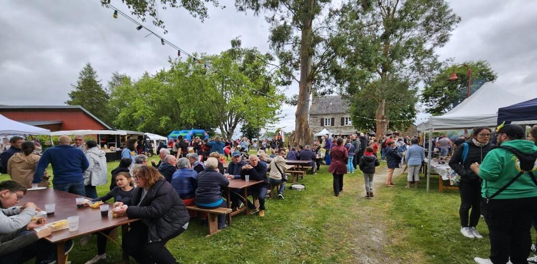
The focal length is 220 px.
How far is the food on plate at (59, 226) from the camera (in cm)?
220.1
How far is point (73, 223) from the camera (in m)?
2.188
